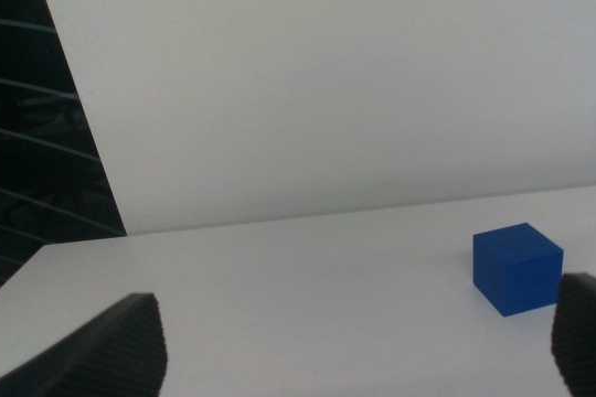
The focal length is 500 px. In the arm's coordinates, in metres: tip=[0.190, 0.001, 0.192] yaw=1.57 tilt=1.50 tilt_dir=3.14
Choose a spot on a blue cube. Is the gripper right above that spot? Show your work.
Blue cube: pixel (518, 258)
Spot straight below the gripper: below the image
Error right in the image ≈ 0.126 m
Error up in the image ≈ 0.233 m
Image right, in the arm's axes = (cos(yaw), sin(yaw)) = (cos(1.57), sin(1.57)) = (0.001, 1.000)
Image up, in the arm's axes = (-sin(yaw), cos(yaw)) = (-1.000, 0.001)
Move = error right · image right + error up · image up = 0.126 · (0.001, 1.000) + 0.233 · (-1.000, 0.001) = (-0.233, 0.126) m
New position = tip + move = (0.190, 0.001) + (-0.233, 0.126) = (-0.043, 0.127) m
Distance to move = √((-0.233)² + 0.126²) = 0.265 m
Lined up (within 0.02 m)? 0.265 ≥ 0.02, so no
